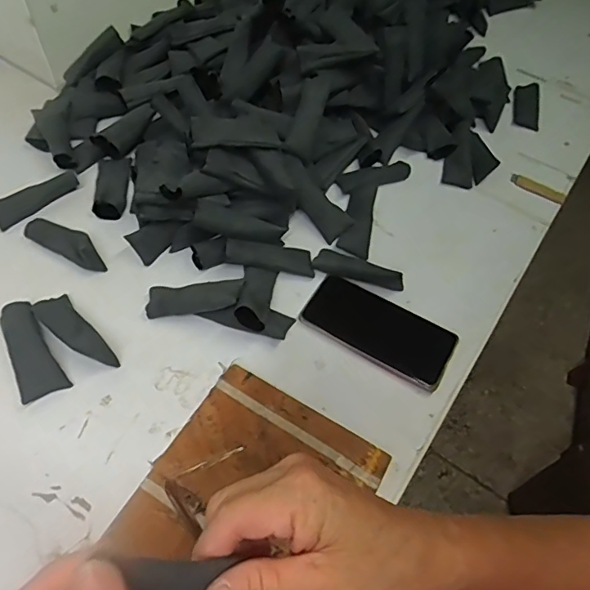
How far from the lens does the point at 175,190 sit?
1.763 feet

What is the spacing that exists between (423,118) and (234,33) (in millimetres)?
291

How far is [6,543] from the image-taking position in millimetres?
417

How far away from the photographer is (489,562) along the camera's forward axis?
0.251 meters

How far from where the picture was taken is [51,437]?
467 millimetres

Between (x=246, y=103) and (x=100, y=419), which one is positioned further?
(x=246, y=103)

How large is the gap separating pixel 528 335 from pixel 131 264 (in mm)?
1194

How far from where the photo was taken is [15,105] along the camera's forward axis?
0.724 meters

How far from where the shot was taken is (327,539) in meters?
0.223

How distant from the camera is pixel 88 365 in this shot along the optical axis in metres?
0.504

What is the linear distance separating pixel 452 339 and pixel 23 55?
73.9 centimetres

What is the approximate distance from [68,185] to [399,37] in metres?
0.475

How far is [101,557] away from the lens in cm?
18.6

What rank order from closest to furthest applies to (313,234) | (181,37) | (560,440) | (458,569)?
1. (458,569)
2. (313,234)
3. (181,37)
4. (560,440)

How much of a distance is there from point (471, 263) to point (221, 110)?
0.382 metres

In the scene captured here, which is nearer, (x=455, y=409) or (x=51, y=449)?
(x=51, y=449)

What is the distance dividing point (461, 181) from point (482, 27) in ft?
1.517

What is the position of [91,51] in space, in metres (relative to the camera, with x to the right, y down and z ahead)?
(-0.300, -0.358, 0.740)

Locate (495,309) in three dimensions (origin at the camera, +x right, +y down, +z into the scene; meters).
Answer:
(0.236, 0.017, 0.595)

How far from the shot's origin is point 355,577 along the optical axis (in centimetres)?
22.1

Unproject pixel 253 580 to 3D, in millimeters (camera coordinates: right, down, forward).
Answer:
(-18, 123, 222)

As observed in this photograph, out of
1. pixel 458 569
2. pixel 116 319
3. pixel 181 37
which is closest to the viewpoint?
pixel 458 569

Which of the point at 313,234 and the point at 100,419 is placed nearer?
the point at 100,419
